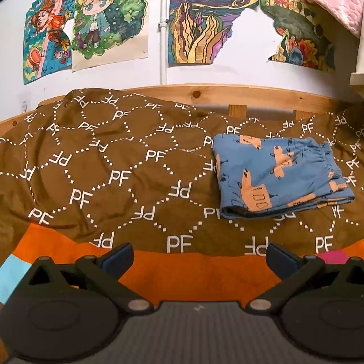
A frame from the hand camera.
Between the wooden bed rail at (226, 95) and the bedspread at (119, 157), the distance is 12.6 in.
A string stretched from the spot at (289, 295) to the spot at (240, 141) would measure 12.8 in.
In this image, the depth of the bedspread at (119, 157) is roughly 12.9 in.
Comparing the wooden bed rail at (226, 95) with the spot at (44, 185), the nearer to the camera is the spot at (44, 185).
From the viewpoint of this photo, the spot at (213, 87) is 19.1 in away.
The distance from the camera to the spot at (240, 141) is 14.0 in.
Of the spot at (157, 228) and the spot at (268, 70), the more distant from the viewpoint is the spot at (268, 70).
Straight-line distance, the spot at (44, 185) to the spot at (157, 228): 7.0 in.
